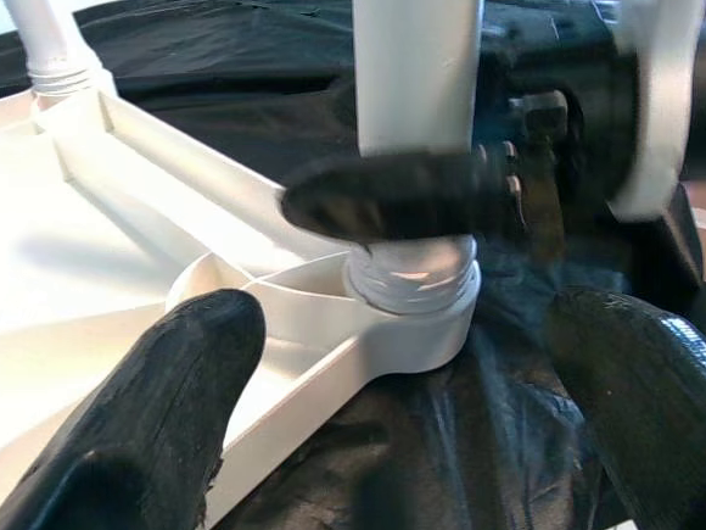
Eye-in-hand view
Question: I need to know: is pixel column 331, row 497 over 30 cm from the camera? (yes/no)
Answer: No.

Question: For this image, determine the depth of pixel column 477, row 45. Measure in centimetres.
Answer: 13.0

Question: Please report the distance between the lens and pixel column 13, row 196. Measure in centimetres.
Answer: 28.9

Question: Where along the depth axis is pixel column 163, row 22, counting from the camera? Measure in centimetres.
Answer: 57.5

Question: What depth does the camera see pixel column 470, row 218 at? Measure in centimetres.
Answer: 13.9

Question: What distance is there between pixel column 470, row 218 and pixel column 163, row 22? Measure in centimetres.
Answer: 56.8

